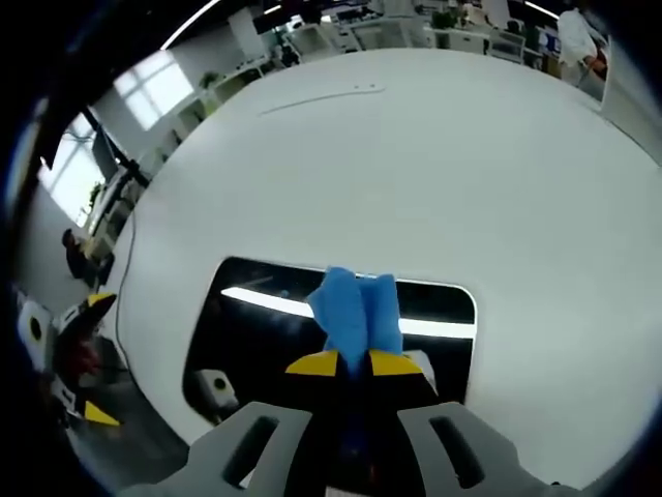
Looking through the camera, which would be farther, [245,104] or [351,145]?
[245,104]

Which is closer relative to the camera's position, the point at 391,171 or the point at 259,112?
the point at 391,171

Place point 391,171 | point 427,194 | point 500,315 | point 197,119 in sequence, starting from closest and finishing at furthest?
1. point 500,315
2. point 427,194
3. point 391,171
4. point 197,119

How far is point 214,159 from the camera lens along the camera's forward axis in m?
0.353

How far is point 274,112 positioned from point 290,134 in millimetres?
164

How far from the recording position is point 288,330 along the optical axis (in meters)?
0.149

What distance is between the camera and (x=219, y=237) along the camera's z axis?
22.6cm

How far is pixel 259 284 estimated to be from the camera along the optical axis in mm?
175

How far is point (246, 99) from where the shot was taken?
579mm

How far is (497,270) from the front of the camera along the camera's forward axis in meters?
0.134

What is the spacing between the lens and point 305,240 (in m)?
0.190

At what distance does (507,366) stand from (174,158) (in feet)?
2.886

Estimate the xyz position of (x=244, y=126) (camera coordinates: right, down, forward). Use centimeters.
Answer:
(-22.4, -28.9, 40.0)

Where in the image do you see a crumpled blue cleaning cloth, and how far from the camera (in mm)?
[355,311], 109 mm

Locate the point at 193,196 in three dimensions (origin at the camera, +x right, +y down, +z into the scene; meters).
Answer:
(-0.258, -0.099, 0.304)

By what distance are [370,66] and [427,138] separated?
448mm

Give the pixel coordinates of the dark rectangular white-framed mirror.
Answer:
(259, 342)

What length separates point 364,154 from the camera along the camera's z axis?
229mm

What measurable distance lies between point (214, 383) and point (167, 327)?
0.113 metres
